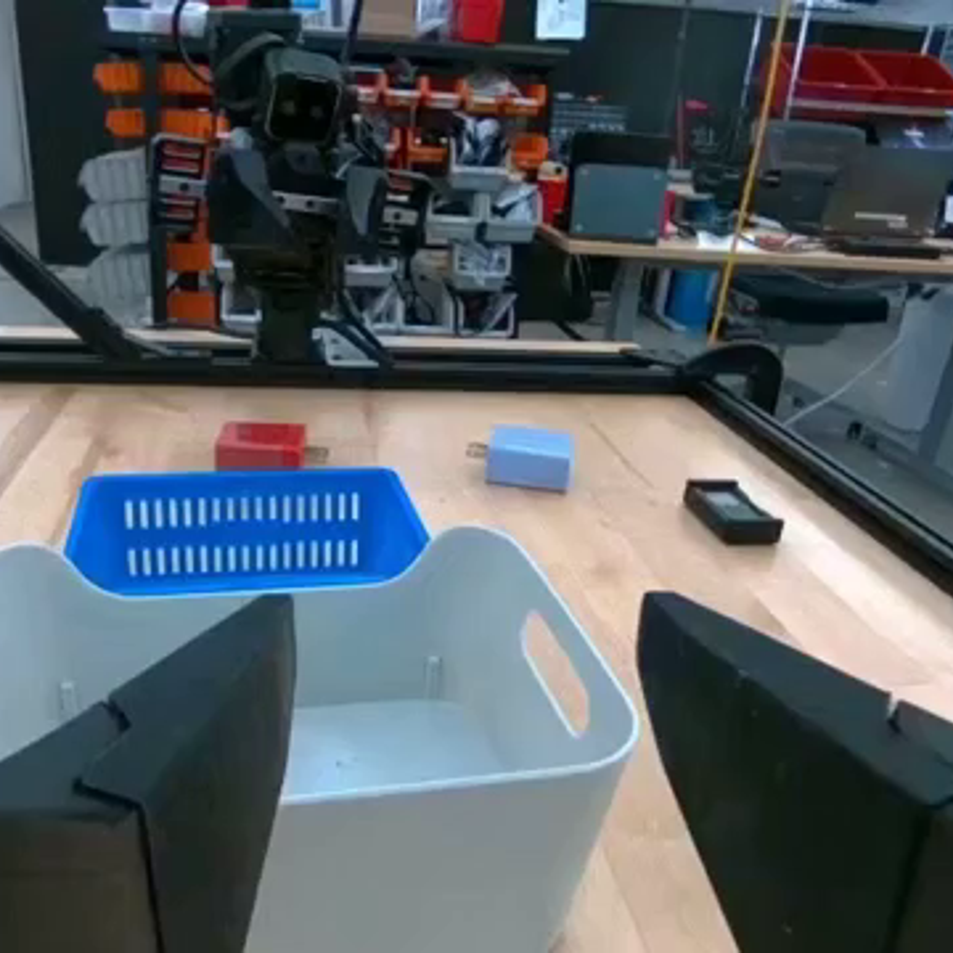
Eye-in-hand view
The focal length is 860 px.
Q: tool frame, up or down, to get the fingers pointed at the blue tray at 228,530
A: down
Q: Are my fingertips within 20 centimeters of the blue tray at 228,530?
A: no
